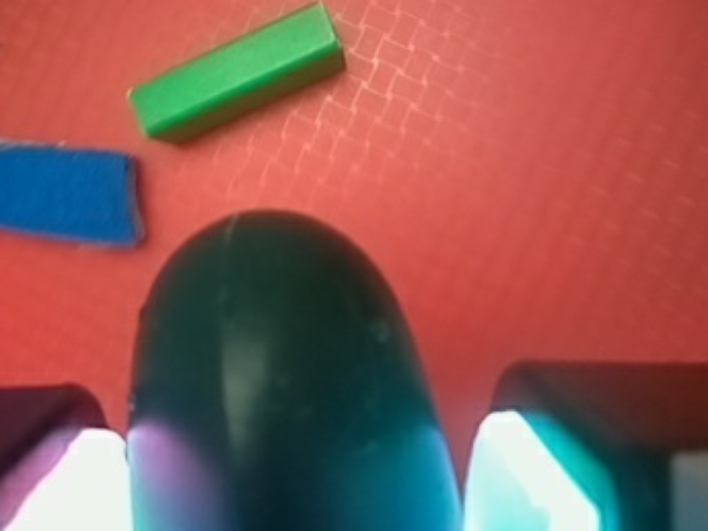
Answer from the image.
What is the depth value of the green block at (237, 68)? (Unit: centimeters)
18.7 centimeters
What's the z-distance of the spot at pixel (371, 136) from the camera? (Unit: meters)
0.213 meters
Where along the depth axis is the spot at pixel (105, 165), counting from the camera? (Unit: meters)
0.200 meters
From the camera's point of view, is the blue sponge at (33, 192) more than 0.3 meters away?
No
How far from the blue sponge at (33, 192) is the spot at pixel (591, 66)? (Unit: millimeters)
178 millimeters
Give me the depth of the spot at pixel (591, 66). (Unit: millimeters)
210 millimeters
